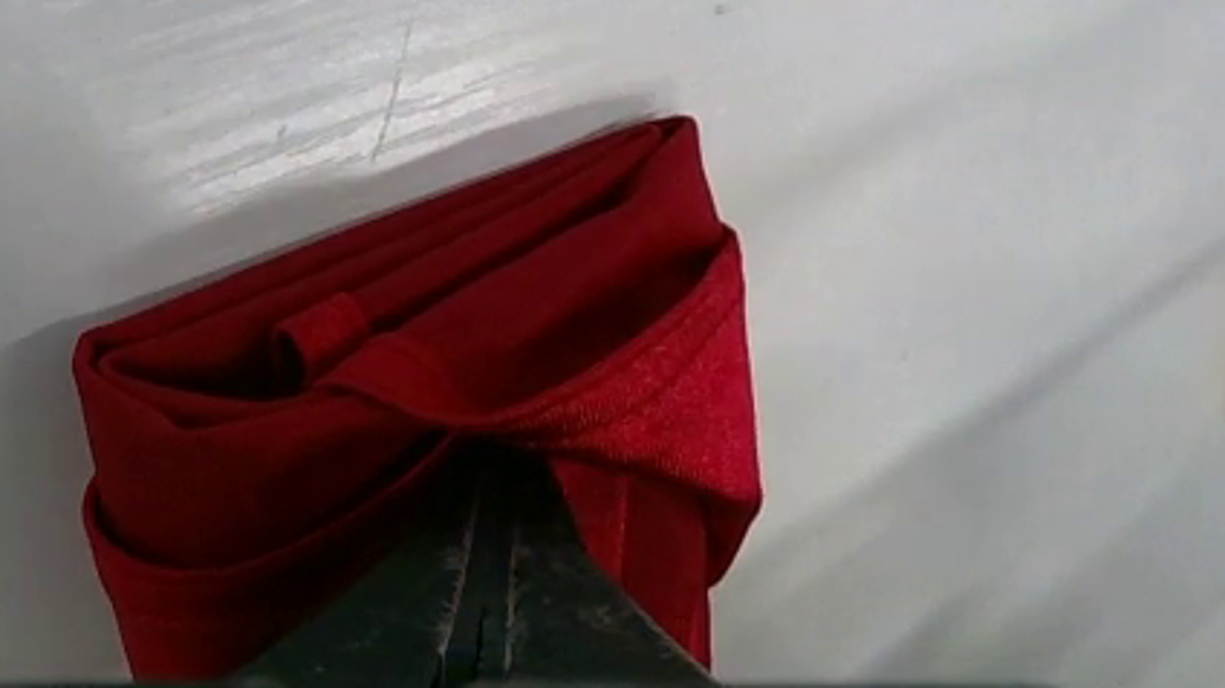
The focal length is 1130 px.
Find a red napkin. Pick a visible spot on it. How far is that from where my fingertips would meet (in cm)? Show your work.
Where the fingertips would meet: pixel (504, 478), depth ~ 14.9 cm
Red napkin: pixel (550, 307), depth ~ 13.0 cm
Forward = object depth - fingertip depth = 13.0 - 14.9 = -1.9 cm
Right of the fingertips ~ 0.6 cm
Down from the fingertips ~ -2.2 cm
Distance = sqrt(forward**2 + right**2 + down**2) = sqrt((-1.9)**2 + 0.6**2 + (-2.2)**2) = 3.0 cm
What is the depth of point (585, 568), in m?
0.102
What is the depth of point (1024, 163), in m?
0.207
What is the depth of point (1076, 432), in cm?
26.2
